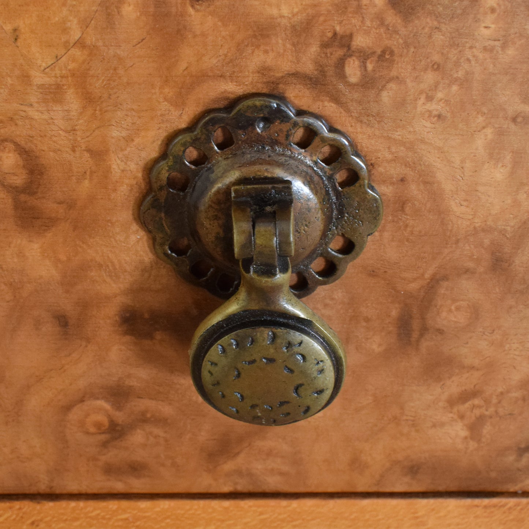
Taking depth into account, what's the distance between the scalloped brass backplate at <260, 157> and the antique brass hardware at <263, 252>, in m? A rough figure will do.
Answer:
Around 0.02 metres.
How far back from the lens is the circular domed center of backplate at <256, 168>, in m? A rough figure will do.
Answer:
0.14 metres or so.
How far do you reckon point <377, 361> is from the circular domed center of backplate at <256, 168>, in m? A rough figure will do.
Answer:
About 0.05 metres apart.
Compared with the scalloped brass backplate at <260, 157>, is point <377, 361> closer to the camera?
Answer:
no
